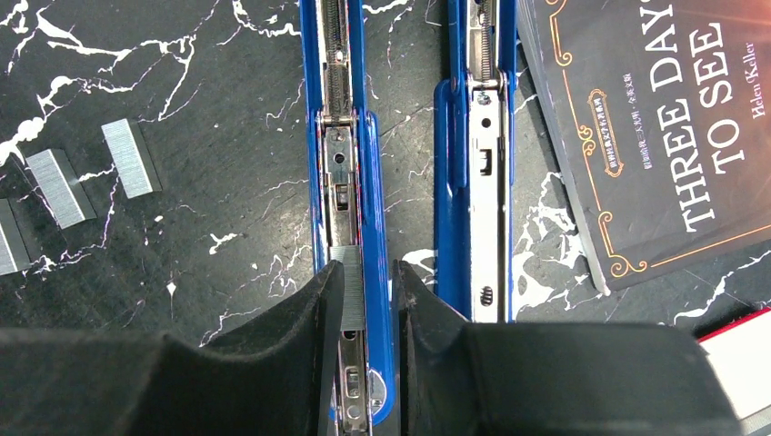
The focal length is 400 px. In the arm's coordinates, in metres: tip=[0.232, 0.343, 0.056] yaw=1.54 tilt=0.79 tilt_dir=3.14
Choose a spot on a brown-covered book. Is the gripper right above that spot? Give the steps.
Brown-covered book: pixel (651, 74)
Where the gripper would land: (367, 261)
Offset right in the image ~ 0.121 m
Offset up in the image ~ 0.079 m
Image right, in the arm's axes = (cos(yaw), sin(yaw)) = (cos(1.54), sin(1.54)) = (0.031, 1.000)
Image up, in the arm's axes = (-sin(yaw), cos(yaw)) = (-1.000, 0.031)
Move = offset right * image right + offset up * image up = 0.121 * (0.031, 1.000) + 0.079 * (-1.000, 0.031) = (-0.075, 0.123) m
Target = tip + move = (0.232, 0.343) + (-0.075, 0.123) = (0.157, 0.466) m
Distance to move = sqrt((-0.075)**2 + 0.123**2) = 0.144 m
Lined up (within 0.02 m)? 0.144 >= 0.02, so no
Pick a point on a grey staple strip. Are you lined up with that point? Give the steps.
Grey staple strip: pixel (68, 202)
Where the gripper would land: (367, 261)
Offset right in the image ~ -0.138 m
Offset up in the image ~ 0.025 m
Image right, in the arm's axes = (cos(yaw), sin(yaw)) = (cos(1.54), sin(1.54)) = (0.031, 1.000)
Image up, in the arm's axes = (-sin(yaw), cos(yaw)) = (-1.000, 0.031)
Move = offset right * image right + offset up * image up = -0.138 * (0.031, 1.000) + 0.025 * (-1.000, 0.031) = (-0.029, -0.137) m
Target = tip + move = (0.232, 0.343) + (-0.029, -0.137) = (0.203, 0.206) m
Distance to move = sqrt((-0.029)**2 + (-0.137)**2) = 0.140 m
Lined up (within 0.02 m)? 0.140 >= 0.02, so no
